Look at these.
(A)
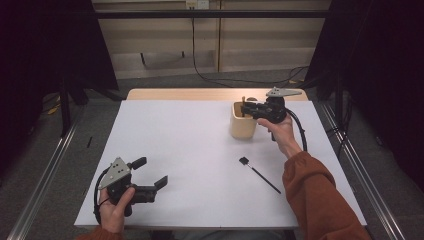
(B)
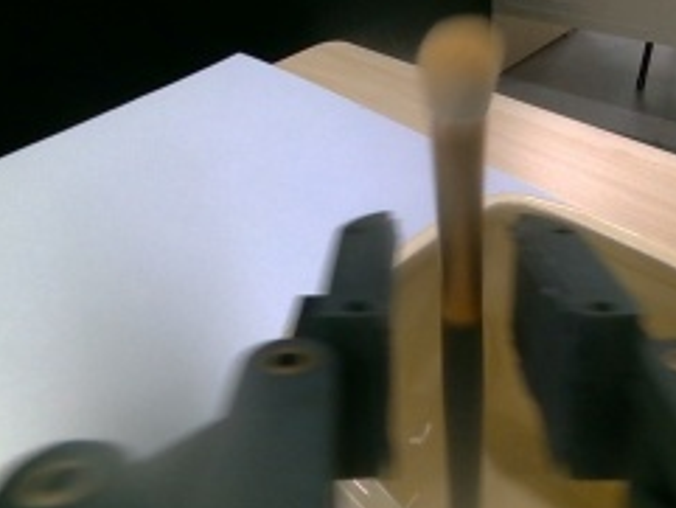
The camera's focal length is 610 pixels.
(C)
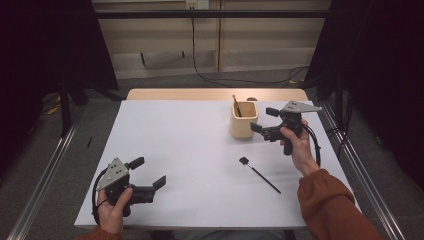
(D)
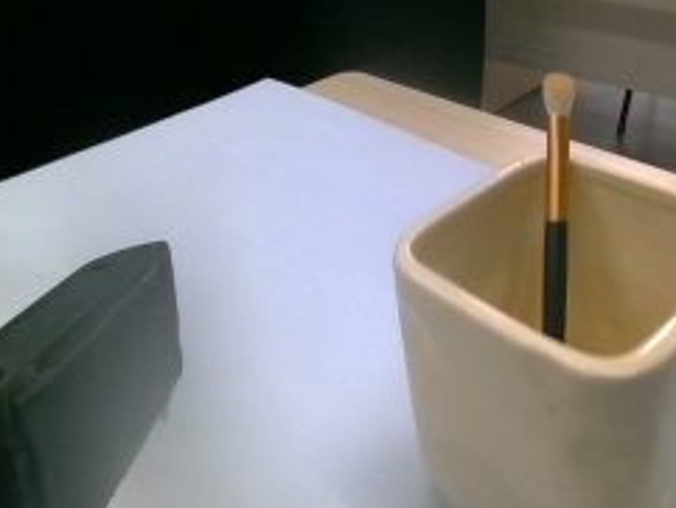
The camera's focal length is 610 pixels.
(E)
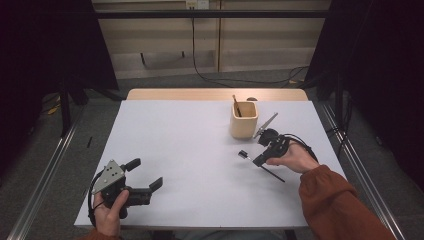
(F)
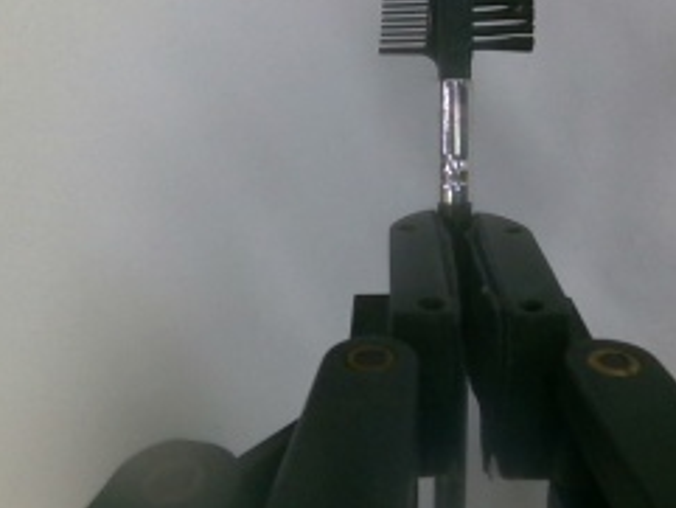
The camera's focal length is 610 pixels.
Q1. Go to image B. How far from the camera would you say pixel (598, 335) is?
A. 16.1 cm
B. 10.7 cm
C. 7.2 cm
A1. C.

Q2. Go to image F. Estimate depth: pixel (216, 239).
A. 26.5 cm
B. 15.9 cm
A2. B.

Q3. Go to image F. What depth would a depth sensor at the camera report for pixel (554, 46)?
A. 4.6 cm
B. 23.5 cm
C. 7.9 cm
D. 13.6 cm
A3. D.

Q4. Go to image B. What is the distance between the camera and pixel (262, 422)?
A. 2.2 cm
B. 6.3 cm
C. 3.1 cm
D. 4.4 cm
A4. B.

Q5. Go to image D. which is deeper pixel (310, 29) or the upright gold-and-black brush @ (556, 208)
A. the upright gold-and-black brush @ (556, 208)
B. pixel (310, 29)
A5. B.

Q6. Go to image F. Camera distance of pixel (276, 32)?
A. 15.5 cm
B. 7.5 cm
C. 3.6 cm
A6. A.

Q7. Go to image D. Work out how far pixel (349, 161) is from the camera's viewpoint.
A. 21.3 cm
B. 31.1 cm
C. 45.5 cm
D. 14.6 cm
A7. C.

